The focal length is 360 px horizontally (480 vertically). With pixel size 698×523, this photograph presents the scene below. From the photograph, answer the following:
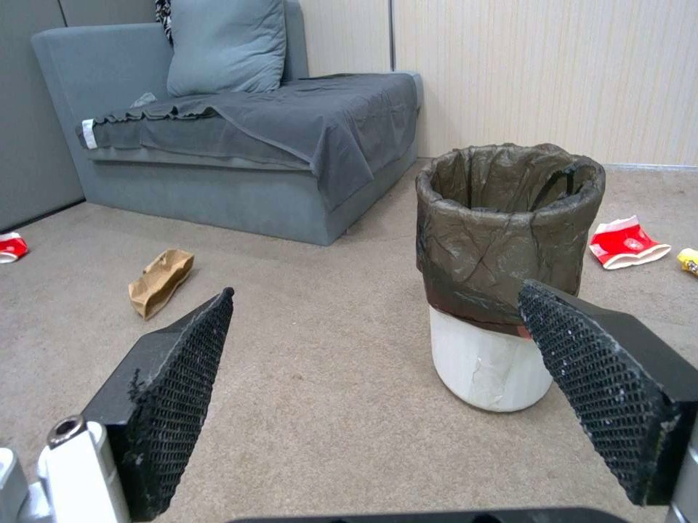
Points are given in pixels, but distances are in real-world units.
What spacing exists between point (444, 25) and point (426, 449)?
4.373 ft

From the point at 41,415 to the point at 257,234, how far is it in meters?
0.664

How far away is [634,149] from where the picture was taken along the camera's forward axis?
4.219 ft

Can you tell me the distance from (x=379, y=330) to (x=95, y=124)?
4.443 ft

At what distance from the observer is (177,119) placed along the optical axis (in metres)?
1.184

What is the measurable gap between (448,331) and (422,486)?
0.583 feet

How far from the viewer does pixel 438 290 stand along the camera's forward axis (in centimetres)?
54.2

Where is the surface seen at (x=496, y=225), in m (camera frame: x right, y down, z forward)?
(0.180, -0.035, 0.430)

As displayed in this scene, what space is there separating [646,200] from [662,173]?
0.790ft

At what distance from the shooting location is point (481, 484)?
484mm

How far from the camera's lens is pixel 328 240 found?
3.552 ft

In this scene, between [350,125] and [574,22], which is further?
[574,22]

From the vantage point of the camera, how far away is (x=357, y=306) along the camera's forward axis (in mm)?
837

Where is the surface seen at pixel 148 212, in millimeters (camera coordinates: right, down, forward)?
(-833, -163, 1475)

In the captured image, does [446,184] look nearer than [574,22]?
Yes

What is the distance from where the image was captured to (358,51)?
1607 mm

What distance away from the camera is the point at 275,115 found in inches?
39.80

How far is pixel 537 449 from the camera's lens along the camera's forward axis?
51.4 centimetres

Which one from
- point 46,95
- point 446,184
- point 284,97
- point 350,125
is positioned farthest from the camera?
point 46,95

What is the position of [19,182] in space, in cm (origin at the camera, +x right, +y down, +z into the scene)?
(-130.6, -24.4, 140.1)

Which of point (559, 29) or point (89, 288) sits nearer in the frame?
point (89, 288)

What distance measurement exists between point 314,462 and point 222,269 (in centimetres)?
62.3

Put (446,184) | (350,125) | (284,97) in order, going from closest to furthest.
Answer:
(446,184)
(350,125)
(284,97)
